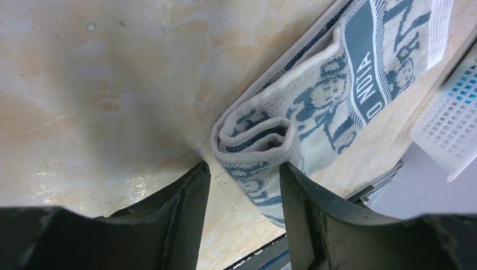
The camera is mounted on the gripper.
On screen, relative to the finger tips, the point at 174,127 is higher.
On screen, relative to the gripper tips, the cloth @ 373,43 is higher.
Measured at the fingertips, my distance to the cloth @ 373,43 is 12.3 cm.
